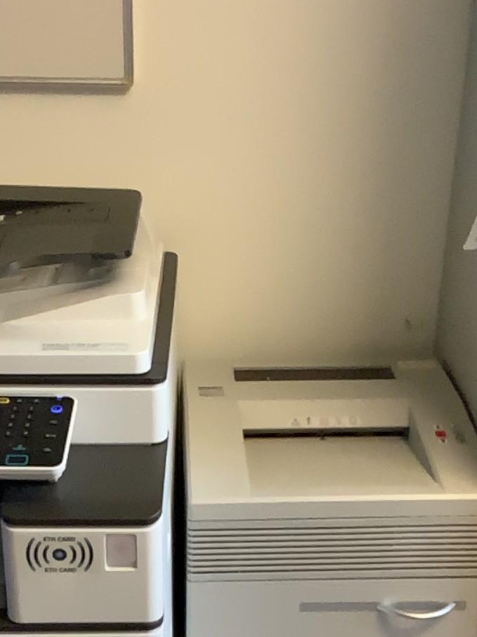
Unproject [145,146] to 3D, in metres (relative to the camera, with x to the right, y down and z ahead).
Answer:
(-0.15, -0.27, 1.82)

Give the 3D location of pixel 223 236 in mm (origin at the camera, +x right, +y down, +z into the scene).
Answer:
(-24, -134, 1873)

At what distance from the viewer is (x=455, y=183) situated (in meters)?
1.82

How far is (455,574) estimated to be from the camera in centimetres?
158

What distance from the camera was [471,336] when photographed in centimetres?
177

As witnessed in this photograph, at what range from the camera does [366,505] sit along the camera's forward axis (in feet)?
4.97

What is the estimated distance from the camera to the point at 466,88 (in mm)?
1784

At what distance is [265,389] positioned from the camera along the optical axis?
5.83 feet

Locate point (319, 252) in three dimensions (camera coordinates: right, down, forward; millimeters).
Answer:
(134, -109, 1893)

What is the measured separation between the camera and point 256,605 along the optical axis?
5.13ft

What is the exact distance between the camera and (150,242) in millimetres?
1848

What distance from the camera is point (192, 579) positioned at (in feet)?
5.05
